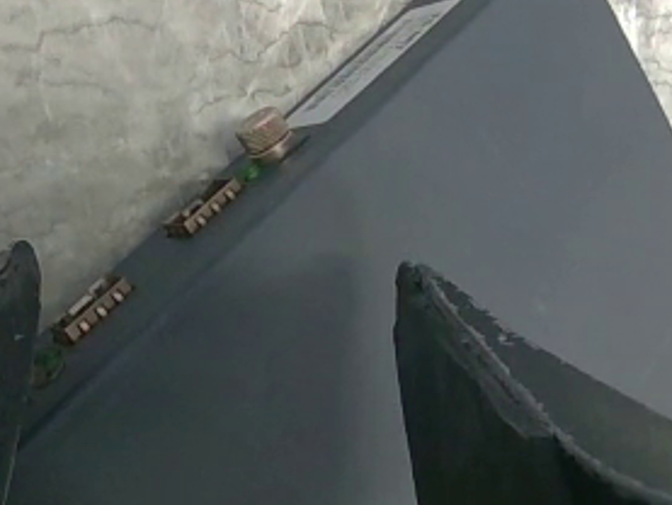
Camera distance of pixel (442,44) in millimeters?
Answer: 188
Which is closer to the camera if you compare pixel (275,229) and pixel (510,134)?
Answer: pixel (275,229)
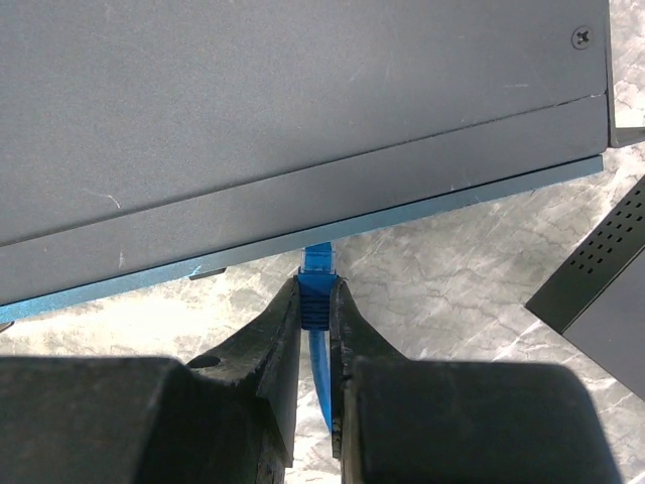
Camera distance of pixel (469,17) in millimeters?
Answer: 94
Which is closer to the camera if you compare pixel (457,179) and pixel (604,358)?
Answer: pixel (457,179)
